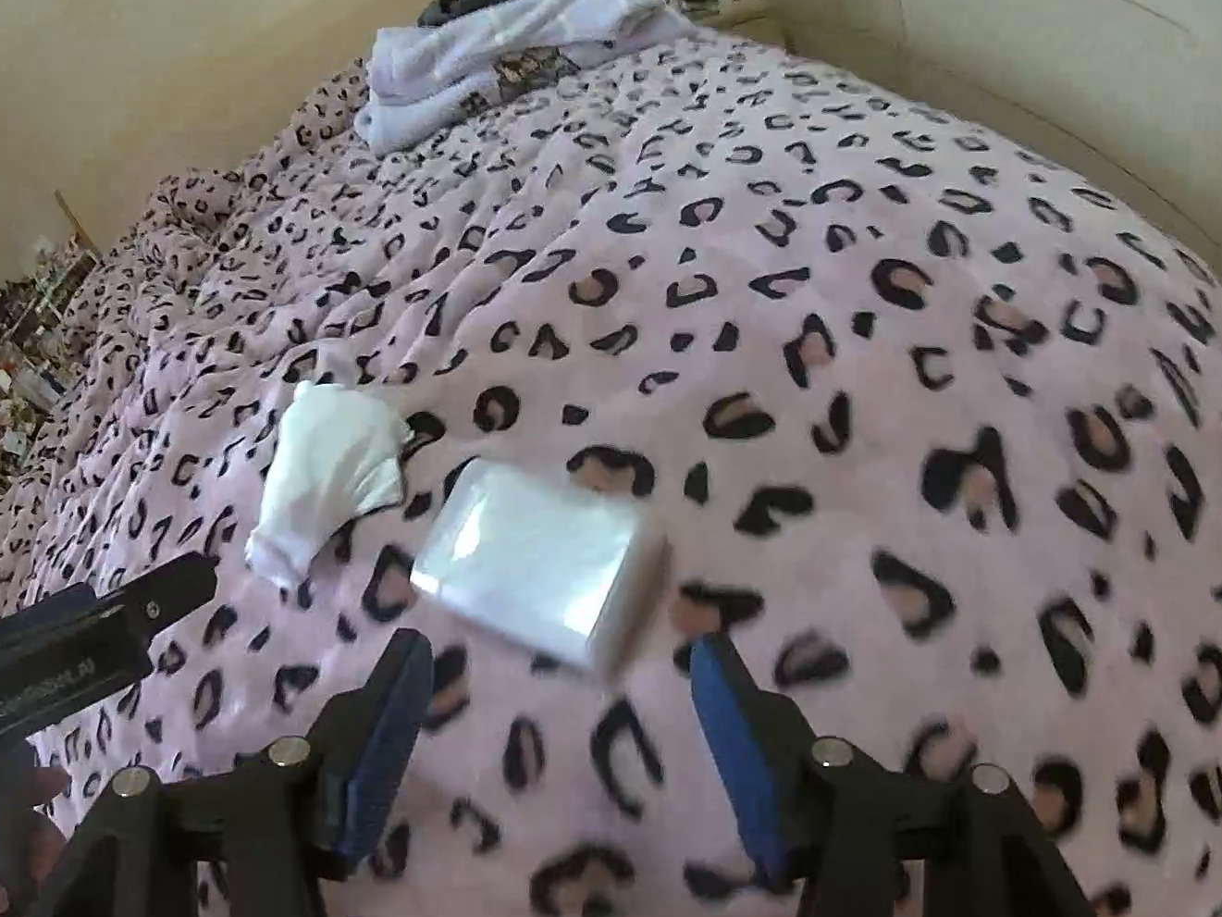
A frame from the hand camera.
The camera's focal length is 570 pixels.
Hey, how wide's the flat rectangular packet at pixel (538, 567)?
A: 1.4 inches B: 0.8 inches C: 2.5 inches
C: 2.5 inches
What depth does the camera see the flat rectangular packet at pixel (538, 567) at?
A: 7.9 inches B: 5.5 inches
A: 7.9 inches
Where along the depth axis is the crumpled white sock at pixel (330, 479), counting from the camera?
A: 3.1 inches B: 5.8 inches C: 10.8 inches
C: 10.8 inches
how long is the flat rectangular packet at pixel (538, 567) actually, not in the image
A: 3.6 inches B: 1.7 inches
A: 3.6 inches
